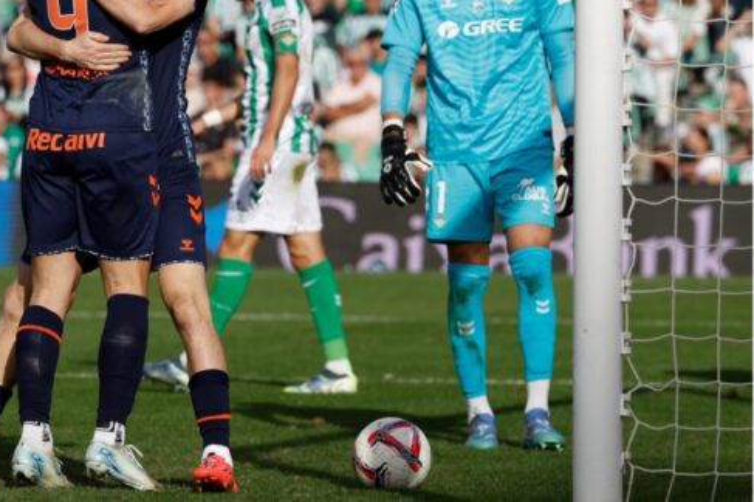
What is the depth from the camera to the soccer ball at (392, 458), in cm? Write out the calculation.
Opposite edges: (352, 453), (432, 453)
Real size parallel to the image plane ≈ 28.0 cm
Size in the image = 432 - 352 = 80 px
Focal length ≈ 4020 px
Distance from the camera = focal length · real size / size in the image = 4020 · 28.0 / 80 = 1407.0 cm
